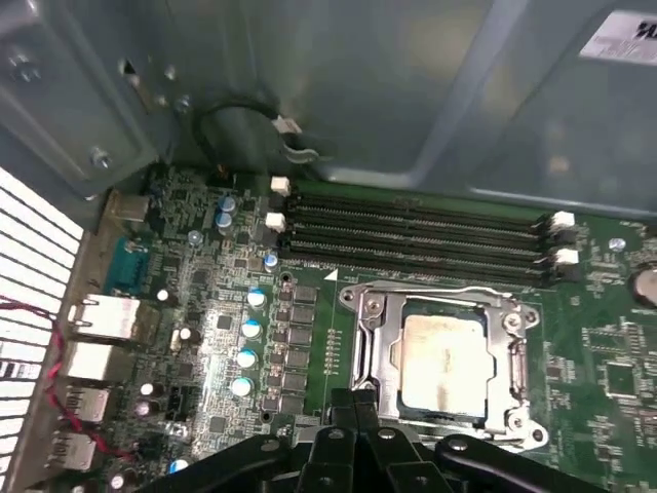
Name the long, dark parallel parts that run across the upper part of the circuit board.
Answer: Memory (RAM) slots
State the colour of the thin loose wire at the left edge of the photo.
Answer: The thin loose wire is red.
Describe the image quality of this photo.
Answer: Slightly soft and grainy
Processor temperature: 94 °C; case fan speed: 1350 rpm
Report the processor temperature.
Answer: 94 °C
Based on this photo, what's the distance between the surface at (424, 83) and the cpu cover @ (513, 348) in millimetres?
Answer: 130 millimeters
What's the z-distance of the surface at (421, 424) from the camera in millimetres?
Answer: 182 millimeters
If you measured from the camera, how much farther would the cpu cover @ (513, 348) be than the surface at (109, 66) in millimetres?
Answer: 68 millimeters
